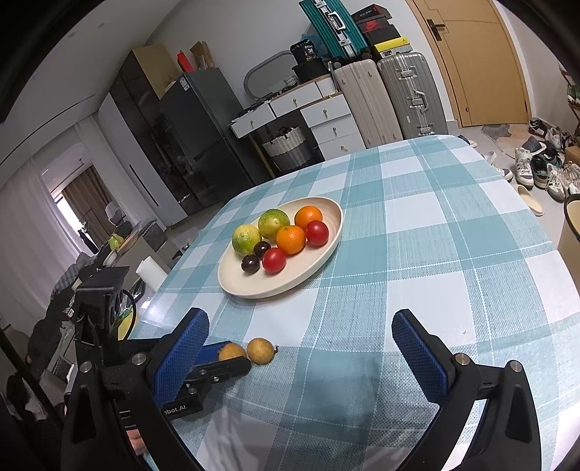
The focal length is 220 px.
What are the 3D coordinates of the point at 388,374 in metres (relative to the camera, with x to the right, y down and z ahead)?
(0.065, 0.091, 0.136)

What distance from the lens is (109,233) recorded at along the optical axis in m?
3.177

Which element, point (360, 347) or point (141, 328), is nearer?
point (360, 347)

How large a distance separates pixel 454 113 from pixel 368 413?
2.181 m

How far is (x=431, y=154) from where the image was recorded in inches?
13.54

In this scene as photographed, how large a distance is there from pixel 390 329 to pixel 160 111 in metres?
2.645

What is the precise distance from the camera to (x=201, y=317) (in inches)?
3.88

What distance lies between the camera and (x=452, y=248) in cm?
18.7

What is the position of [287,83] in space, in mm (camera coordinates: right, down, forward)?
(-106, -1380, 1449)

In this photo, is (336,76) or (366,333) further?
(336,76)

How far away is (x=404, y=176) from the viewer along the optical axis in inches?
12.88

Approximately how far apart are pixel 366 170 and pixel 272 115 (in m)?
1.389

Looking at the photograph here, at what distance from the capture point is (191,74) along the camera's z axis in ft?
4.279

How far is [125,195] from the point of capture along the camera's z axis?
241.2 centimetres

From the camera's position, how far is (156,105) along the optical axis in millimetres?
1602

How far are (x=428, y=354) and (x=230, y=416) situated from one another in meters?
0.184

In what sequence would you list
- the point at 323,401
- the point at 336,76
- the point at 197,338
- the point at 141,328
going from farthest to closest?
the point at 336,76, the point at 141,328, the point at 323,401, the point at 197,338

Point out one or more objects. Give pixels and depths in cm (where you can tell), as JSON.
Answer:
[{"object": "brown fruits", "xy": [260, 350], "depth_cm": 18.3}, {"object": "basket", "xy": [288, 149], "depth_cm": 162.0}, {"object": "plate", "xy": [296, 269]}]
